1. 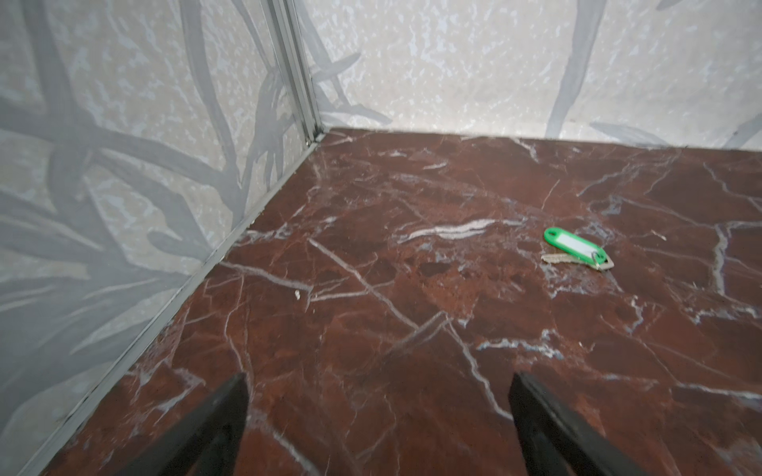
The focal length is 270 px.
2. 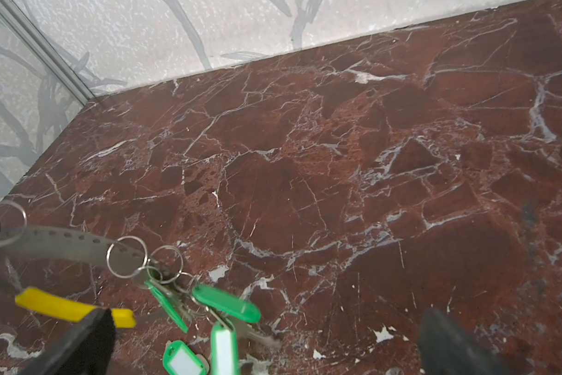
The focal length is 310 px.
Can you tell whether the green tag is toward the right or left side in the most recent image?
Left
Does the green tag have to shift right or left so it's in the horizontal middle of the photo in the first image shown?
Left
